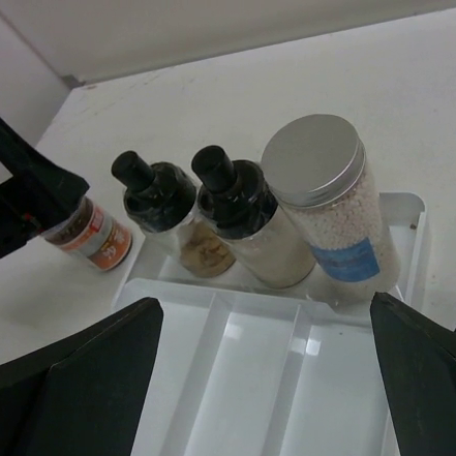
<question>Does aligning the hand with the silver-capped jar at pixel (314, 165) involve moving right?
a) No b) Yes</question>
<answer>b</answer>
<question>Estimate the distance from the camera to the tray at pixel (267, 403).
a) 319 millimetres b) 220 millimetres c) 462 millimetres</question>
<answer>a</answer>
